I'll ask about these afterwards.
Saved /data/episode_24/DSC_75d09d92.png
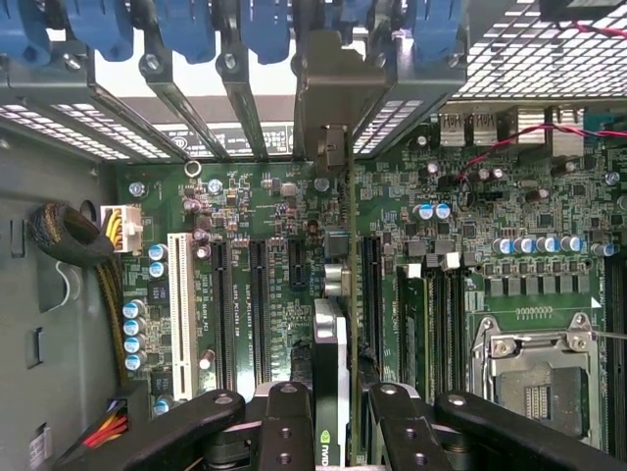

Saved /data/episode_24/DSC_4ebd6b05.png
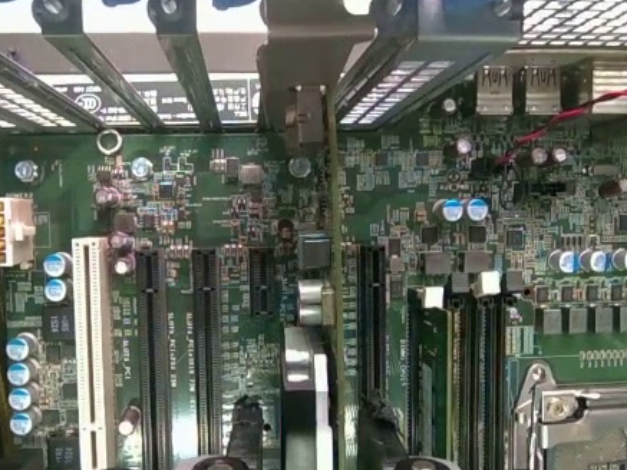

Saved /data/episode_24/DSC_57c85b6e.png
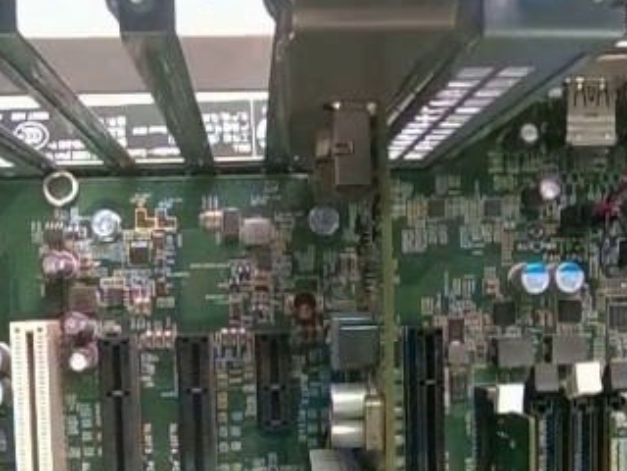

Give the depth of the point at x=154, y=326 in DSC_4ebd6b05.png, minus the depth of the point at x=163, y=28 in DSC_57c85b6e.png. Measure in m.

0.102 m.

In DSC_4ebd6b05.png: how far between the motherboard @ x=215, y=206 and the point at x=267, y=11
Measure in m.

Approximately 0.115 m.

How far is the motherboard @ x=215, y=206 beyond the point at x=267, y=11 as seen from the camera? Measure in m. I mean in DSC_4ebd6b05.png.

Approximately 0.107 m.

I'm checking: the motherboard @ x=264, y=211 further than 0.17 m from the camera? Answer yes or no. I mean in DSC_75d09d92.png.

Yes.

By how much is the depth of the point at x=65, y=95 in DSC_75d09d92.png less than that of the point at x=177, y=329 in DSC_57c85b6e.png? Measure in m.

0.100 m.

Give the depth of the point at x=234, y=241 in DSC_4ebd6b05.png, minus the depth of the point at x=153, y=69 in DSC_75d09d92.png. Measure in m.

0.109 m.

